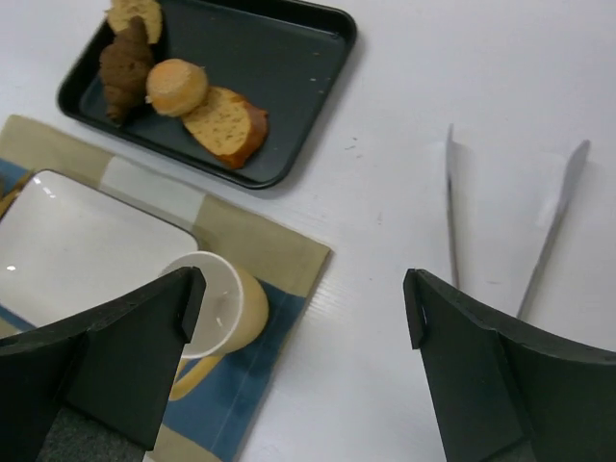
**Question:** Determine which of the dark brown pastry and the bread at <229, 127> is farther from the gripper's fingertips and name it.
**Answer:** The dark brown pastry

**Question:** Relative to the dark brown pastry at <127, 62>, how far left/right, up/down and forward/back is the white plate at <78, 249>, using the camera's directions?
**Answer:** Left by 0.048 meters, then down by 0.218 meters, then back by 0.014 meters

